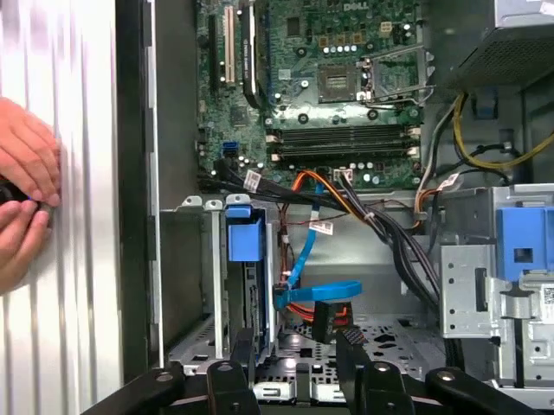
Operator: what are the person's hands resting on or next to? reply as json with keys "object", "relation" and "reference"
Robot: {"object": "hands", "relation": "on", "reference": "ridged silvery surface"}
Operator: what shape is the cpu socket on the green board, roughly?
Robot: roughly square
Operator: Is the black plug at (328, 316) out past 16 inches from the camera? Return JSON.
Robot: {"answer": false}
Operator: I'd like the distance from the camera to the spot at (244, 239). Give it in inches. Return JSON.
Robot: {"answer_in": 9.7}
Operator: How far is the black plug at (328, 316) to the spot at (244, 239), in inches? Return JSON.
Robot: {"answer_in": 3.1}
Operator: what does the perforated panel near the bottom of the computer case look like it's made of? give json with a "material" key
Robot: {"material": "metal"}
